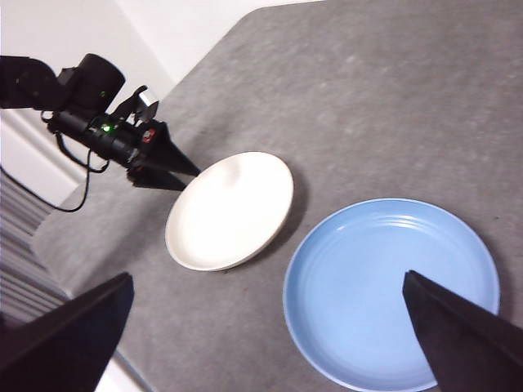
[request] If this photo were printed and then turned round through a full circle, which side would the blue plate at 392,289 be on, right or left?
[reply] right
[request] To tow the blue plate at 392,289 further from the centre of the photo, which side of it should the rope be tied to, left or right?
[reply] right
